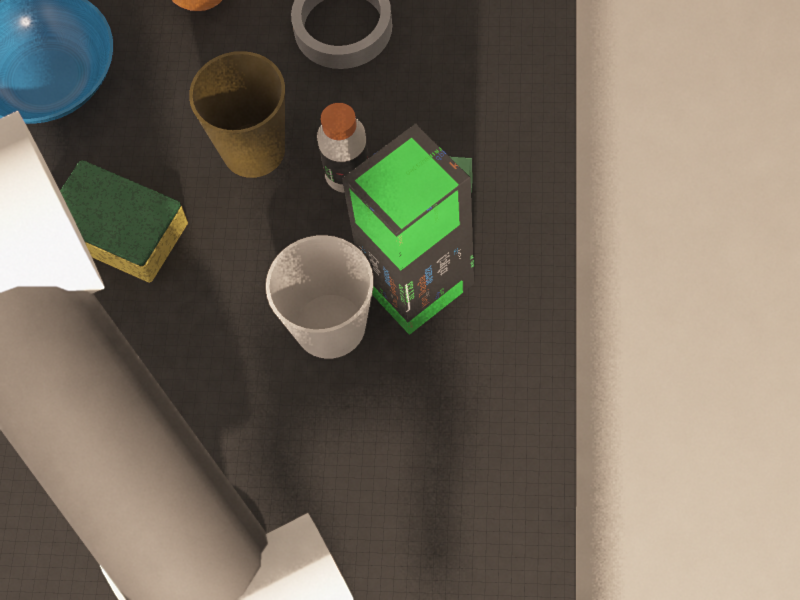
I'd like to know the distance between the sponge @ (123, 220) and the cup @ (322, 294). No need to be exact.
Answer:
I get 0.2 m.
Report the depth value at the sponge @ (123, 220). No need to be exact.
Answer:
About 1.3 m from the camera.
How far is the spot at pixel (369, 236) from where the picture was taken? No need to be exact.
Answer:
Maybe 1.2 m.
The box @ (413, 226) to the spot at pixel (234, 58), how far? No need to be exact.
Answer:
Best guess: 0.3 m.
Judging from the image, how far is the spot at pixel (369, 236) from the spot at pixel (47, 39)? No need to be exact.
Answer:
Just about 0.5 m.
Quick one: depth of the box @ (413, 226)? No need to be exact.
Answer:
Approximately 1.2 m.
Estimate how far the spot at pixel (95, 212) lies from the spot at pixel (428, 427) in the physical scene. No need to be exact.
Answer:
My estimate is 0.4 m.
